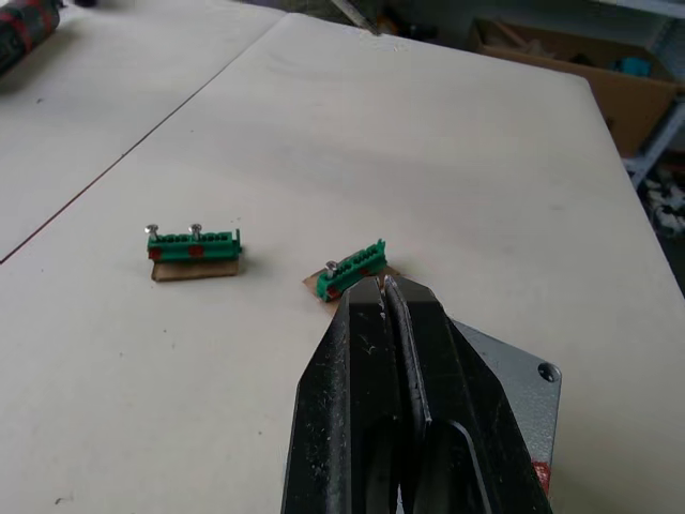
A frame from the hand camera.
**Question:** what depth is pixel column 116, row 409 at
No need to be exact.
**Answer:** 18 centimeters

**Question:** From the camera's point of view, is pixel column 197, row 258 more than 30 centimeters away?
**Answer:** no

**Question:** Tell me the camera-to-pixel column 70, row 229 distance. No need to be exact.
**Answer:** 24 centimeters

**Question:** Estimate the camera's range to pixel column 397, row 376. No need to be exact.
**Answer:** 7 centimeters

